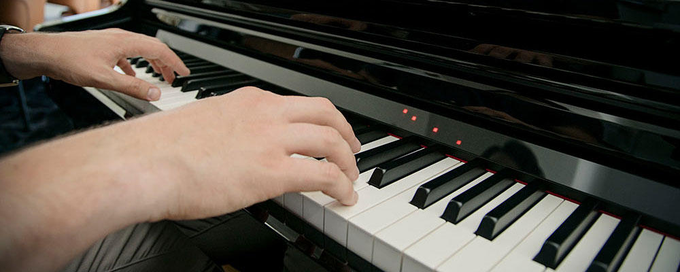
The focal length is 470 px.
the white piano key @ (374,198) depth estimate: 0.407 meters
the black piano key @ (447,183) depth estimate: 0.421 meters
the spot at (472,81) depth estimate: 0.470 meters
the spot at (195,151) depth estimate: 0.356 meters
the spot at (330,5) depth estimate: 0.601 meters
